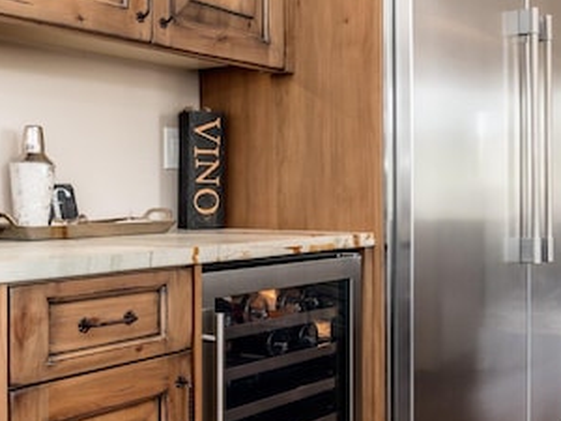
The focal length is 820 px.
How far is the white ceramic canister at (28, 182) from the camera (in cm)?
190.5
